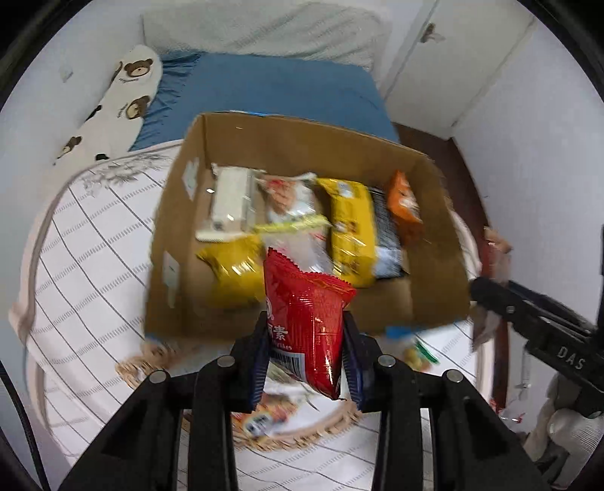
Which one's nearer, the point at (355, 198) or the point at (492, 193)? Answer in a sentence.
The nearer one is the point at (355, 198).
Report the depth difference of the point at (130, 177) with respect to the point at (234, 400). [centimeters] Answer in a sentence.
It's 22.3 centimetres farther away.
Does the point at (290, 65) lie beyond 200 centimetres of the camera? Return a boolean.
false
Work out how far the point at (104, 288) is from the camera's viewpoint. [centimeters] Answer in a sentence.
The camera is 24.0 centimetres from the point at (104, 288).
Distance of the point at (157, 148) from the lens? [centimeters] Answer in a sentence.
The camera is 38.8 centimetres from the point at (157, 148).
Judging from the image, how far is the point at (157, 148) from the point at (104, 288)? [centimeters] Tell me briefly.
Around 31.4 centimetres, point to point.
